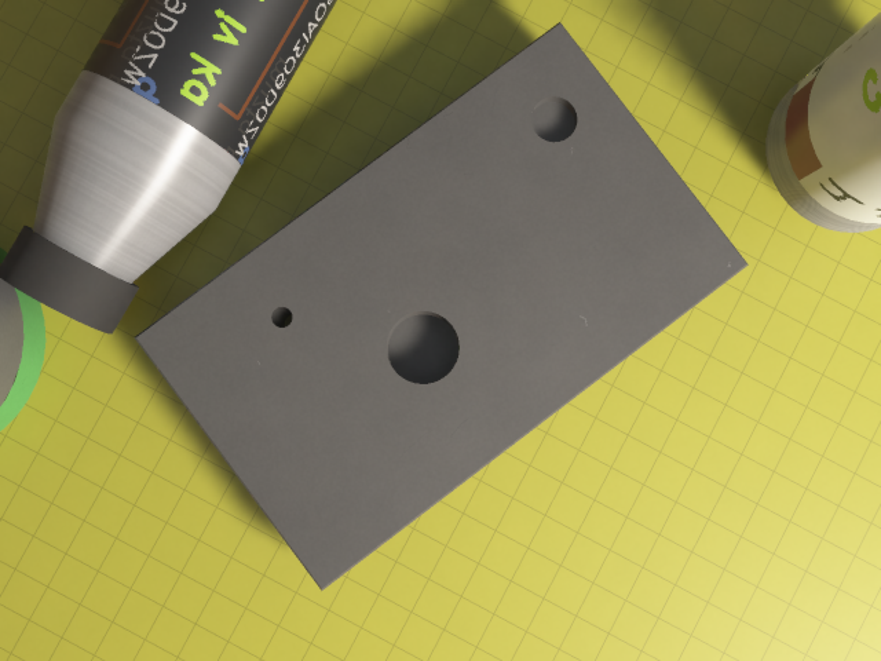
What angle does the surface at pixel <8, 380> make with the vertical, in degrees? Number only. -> 1
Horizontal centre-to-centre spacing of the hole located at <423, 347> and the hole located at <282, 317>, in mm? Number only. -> 35
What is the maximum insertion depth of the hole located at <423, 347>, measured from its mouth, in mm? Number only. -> 10
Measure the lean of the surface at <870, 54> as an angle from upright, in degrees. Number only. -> 0
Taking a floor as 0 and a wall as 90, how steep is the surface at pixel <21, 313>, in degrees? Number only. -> 89
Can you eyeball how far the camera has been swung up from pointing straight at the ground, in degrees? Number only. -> 4
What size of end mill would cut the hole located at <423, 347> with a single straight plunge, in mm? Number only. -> 18
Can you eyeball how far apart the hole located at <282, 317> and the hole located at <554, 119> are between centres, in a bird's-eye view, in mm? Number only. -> 82
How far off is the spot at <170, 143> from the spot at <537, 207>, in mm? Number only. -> 87
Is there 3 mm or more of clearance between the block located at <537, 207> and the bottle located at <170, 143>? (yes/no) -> yes
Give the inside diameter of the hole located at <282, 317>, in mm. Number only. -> 5
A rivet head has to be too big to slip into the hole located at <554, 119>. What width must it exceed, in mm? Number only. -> 11
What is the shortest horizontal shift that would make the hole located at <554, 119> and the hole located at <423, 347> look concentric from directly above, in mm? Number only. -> 64
